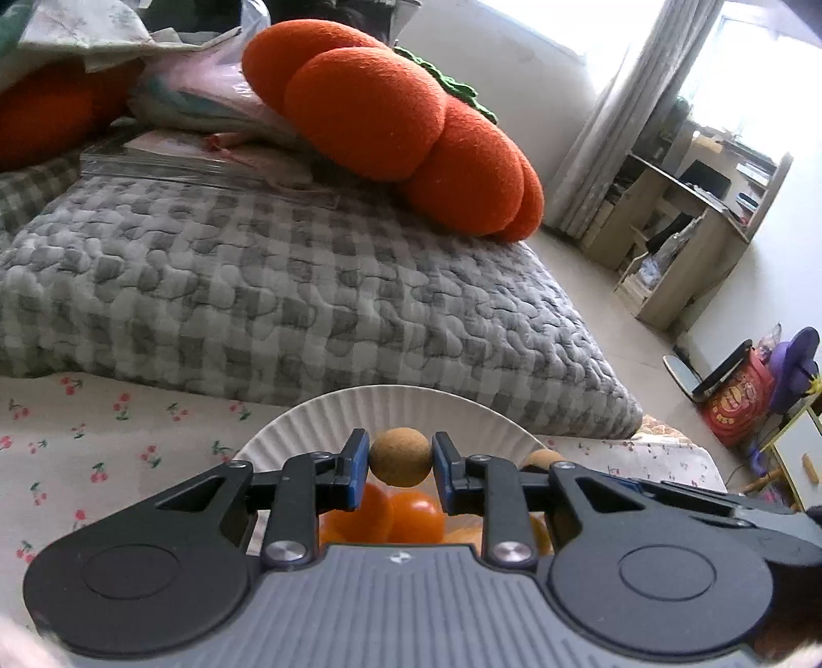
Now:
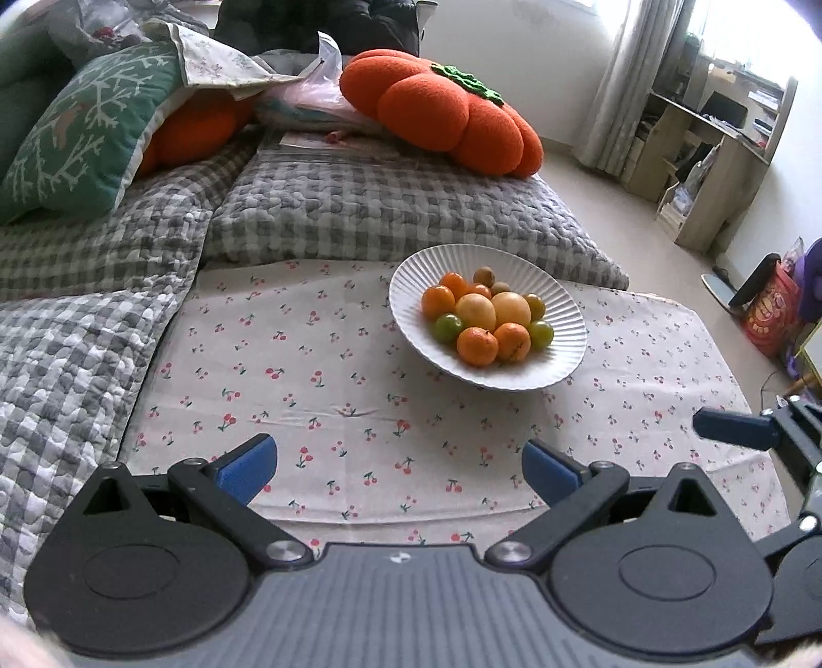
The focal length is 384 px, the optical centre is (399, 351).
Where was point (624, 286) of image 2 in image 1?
[635, 428]
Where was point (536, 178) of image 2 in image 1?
[523, 243]
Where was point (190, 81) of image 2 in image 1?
[25, 38]
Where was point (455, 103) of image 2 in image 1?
[424, 100]
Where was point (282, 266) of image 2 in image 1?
[55, 387]
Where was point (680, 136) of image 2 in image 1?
[652, 203]
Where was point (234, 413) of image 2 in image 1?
out of view
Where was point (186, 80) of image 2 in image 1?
[20, 37]
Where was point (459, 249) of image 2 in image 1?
[387, 399]
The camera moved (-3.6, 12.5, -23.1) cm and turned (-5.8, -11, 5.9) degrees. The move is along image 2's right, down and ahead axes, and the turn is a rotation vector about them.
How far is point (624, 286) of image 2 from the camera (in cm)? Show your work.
In image 1: (635, 428)
Lens distortion: too large to triangulate
Estimated depth ~ 53.7 cm
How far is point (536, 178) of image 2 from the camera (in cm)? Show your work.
In image 1: (523, 243)
Lens distortion: too large to triangulate
Estimated depth ~ 62.5 cm
